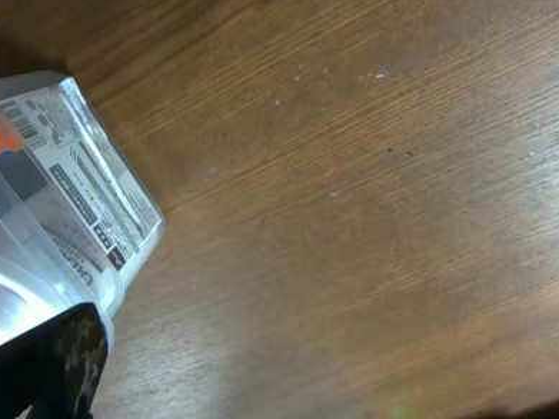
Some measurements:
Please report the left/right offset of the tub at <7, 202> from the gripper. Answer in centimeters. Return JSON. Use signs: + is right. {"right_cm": -12.0}
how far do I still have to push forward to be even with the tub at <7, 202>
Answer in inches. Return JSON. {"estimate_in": 3.0}
